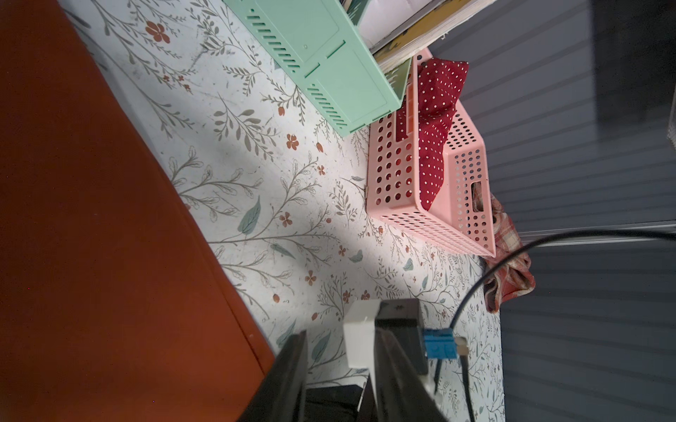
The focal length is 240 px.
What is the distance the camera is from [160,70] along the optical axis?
17.5cm

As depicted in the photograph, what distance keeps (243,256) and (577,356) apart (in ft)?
2.960

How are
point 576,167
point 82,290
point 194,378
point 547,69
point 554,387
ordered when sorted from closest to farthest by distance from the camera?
point 82,290 → point 194,378 → point 547,69 → point 576,167 → point 554,387

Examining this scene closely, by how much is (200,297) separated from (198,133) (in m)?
0.117

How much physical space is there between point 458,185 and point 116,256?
594 millimetres

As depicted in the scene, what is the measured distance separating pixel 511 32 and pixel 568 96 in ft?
0.567

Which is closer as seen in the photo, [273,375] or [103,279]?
[273,375]

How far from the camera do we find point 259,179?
21.8 cm

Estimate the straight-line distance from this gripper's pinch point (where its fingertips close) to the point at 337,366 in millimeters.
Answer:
188

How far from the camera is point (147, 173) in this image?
0.154 metres

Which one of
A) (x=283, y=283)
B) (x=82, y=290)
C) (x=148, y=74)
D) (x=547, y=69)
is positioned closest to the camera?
(x=82, y=290)

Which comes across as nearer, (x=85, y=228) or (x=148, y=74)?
(x=85, y=228)

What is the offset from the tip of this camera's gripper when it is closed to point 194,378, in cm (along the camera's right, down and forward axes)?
(-9.0, 4.8, 5.3)

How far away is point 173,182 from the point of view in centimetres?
17.0

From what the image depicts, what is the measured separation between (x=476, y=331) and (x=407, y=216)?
44.3 cm

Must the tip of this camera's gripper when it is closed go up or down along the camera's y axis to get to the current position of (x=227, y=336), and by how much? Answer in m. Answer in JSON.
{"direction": "down", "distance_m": 0.035}

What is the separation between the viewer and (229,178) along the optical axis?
20.0 centimetres

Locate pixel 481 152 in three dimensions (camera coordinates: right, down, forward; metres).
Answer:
(0.330, -0.124, 0.541)

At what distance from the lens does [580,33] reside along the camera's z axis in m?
0.370

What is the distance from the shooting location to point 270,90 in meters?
0.243

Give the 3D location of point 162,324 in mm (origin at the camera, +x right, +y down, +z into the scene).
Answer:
(-104, 64, 141)

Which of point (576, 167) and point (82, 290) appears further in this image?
point (576, 167)

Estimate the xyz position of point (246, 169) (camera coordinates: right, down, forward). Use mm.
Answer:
(-80, -34, 211)

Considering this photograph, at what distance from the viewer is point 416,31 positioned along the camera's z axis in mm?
258

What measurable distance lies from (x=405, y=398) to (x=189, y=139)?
0.203 metres

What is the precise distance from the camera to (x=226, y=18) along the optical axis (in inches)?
8.58

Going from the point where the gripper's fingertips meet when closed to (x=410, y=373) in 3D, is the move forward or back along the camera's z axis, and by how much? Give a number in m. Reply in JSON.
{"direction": "back", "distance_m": 0.025}
